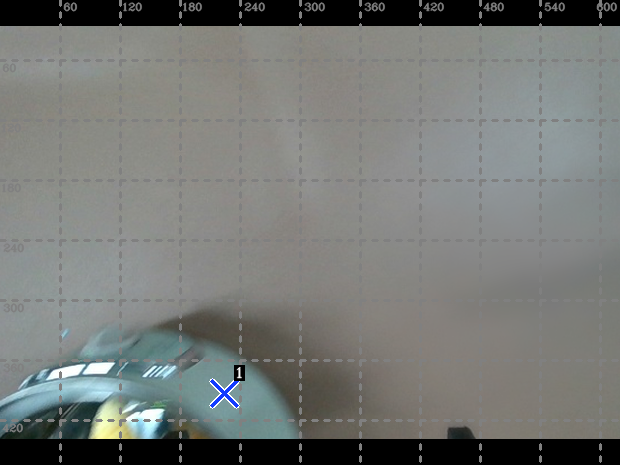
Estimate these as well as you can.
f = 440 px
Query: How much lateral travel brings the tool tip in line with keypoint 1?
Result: 79 millimeters to the left
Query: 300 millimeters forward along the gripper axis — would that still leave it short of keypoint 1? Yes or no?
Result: no
